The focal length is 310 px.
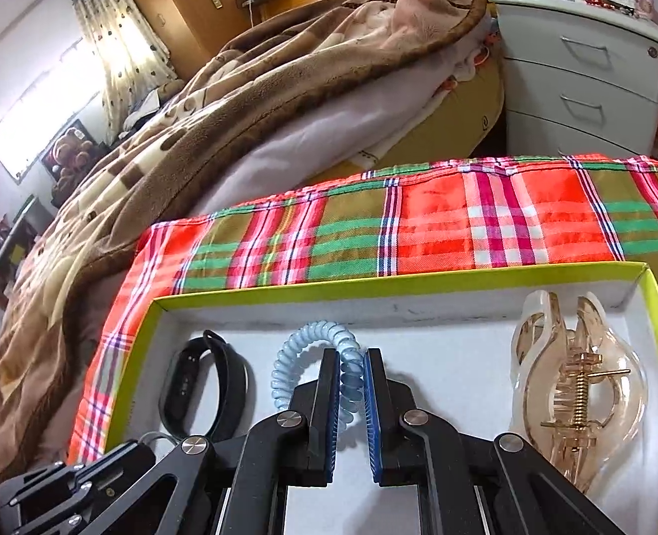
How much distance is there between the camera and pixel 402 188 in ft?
0.645

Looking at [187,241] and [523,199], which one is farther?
[187,241]

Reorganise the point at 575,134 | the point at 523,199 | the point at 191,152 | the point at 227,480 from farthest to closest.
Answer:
the point at 575,134 > the point at 191,152 > the point at 523,199 > the point at 227,480

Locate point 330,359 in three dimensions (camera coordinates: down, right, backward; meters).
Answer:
(0.034, 0.000, -0.111)

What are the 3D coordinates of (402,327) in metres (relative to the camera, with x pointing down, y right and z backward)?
(0.028, 0.034, -0.139)

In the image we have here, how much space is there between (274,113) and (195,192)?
0.151 metres

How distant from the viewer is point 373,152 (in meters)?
0.459

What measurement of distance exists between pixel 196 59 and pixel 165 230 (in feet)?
6.082

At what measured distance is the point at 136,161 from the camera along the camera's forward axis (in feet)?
2.096

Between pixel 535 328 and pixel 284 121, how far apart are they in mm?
390

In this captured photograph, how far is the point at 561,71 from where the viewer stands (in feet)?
1.325

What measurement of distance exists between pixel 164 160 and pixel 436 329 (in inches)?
16.65

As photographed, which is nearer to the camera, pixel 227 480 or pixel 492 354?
pixel 227 480

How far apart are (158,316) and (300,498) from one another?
0.476 ft

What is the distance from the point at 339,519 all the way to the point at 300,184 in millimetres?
399

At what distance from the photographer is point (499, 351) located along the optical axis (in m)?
0.116

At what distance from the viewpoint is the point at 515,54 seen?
45.8 centimetres

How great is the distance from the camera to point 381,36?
603 millimetres

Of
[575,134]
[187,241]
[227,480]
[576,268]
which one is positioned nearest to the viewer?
[227,480]

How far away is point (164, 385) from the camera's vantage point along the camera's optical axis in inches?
6.07

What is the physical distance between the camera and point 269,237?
215 mm

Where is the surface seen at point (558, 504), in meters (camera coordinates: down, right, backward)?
(0.052, 0.049, -0.037)

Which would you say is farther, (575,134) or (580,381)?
(575,134)
